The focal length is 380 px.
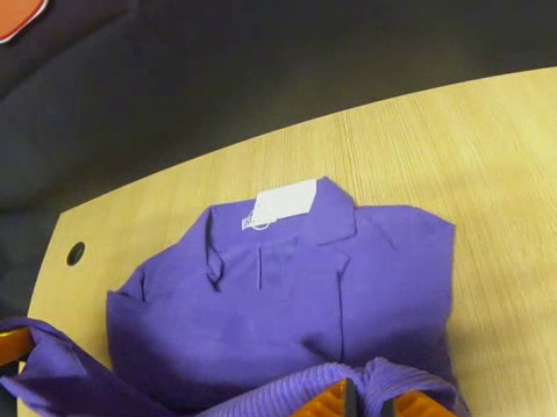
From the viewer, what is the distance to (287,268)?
0.405 m

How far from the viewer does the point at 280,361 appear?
1.076ft

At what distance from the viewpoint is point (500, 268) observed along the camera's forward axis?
302mm

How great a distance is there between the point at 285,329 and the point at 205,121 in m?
0.352

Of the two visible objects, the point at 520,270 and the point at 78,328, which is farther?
the point at 78,328

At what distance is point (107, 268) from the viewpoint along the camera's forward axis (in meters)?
0.555

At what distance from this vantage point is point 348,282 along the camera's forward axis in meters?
0.362

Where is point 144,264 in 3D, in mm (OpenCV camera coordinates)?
(-191, 85, 500)

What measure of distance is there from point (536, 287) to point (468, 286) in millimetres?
67

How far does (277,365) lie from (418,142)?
0.347m

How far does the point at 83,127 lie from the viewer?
19.70 inches

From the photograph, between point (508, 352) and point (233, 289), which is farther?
point (233, 289)

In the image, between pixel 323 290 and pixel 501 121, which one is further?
pixel 501 121

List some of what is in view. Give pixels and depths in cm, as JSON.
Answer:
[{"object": "purple knit garment", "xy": [271, 309], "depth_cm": 37.7}]

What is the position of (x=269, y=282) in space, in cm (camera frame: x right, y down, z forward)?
(-1.2, 9.1, 40.2)

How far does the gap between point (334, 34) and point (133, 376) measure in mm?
513

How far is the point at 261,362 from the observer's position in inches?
13.23

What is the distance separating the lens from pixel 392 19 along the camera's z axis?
371 millimetres
